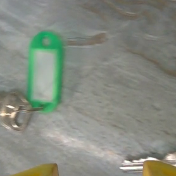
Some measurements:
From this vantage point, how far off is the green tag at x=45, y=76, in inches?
Maybe 6 in.

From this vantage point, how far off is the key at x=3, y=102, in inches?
Maybe 6 in.

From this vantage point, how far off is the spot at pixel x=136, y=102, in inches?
Maybe 5 in.

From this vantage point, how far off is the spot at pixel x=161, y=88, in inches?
Maybe 5 in.

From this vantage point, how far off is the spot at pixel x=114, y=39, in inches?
Maybe 5 in.

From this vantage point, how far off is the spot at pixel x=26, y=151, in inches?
Maybe 6 in.

